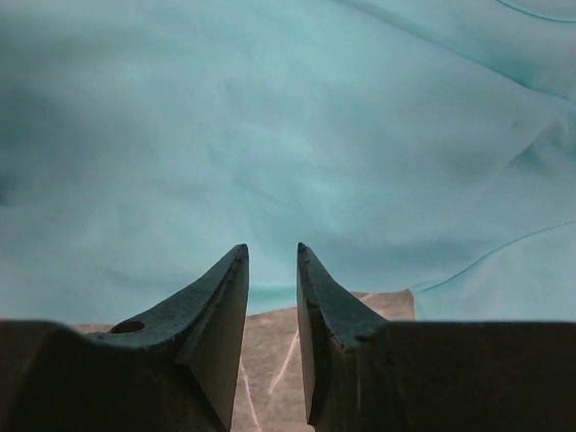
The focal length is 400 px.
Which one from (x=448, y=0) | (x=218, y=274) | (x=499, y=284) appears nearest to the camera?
(x=218, y=274)

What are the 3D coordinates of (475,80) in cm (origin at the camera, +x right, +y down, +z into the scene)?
(10.5, -7.5, 22.0)

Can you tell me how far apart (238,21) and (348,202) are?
0.13 meters

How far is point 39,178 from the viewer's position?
277 millimetres

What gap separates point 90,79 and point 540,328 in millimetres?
277

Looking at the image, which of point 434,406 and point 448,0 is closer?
point 434,406

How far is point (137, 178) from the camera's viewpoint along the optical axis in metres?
0.27

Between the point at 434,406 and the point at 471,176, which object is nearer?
the point at 434,406

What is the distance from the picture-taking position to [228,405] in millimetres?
110

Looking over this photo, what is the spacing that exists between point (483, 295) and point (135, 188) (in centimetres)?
24.1

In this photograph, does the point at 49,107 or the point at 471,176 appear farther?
the point at 49,107

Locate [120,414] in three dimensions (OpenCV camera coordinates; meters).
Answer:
(-0.021, 0.024, 0.049)

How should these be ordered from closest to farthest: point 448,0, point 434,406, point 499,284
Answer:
1. point 434,406
2. point 448,0
3. point 499,284

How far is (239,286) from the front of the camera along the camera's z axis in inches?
5.04

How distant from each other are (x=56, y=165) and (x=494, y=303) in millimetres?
309

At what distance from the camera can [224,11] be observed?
225 millimetres

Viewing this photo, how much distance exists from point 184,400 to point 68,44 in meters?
0.25

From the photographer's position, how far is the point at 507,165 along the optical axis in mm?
232

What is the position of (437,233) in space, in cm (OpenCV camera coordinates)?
(9.4, 1.1, 25.2)

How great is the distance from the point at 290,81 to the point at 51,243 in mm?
212

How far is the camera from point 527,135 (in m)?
0.23

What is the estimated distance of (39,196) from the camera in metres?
0.28

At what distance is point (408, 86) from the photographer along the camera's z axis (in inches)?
8.88
